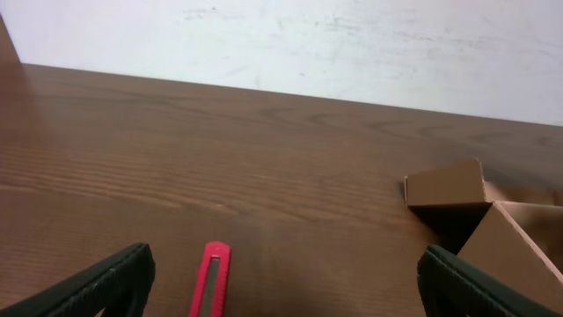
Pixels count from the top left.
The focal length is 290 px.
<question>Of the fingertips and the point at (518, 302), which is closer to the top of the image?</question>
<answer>the fingertips</answer>
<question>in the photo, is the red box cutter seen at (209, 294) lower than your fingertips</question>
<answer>yes</answer>
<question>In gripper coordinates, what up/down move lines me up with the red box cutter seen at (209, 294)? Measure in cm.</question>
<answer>down: 13.1 centimetres</answer>
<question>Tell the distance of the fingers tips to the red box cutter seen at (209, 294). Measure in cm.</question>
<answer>17.0 centimetres</answer>
